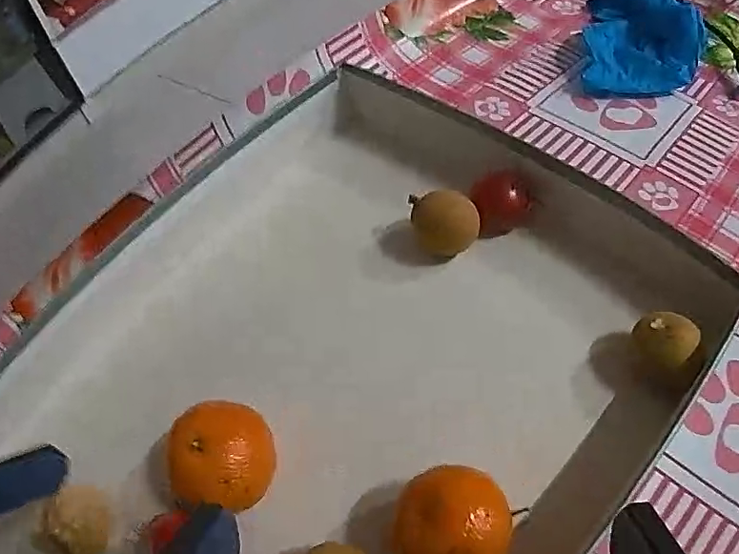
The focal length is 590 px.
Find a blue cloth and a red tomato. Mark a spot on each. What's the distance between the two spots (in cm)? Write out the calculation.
Blue cloth: pixel (646, 39), depth: about 28.9 cm
Red tomato: pixel (503, 202), depth: about 22.5 cm
Difference in the image plane: about 15.7 cm
Depth difference = 28.9 - 22.5 = 6.4 cm
Total distance = sqrt(difference in the image plane^2 + depth difference^2) = sqrt(15.7^2 + 6.4^2) = 17.0 cm
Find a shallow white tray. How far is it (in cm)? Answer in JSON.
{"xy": [276, 284], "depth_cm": 23.8}
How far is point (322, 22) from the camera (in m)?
1.30
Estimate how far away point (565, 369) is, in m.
0.21
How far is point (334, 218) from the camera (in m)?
0.25
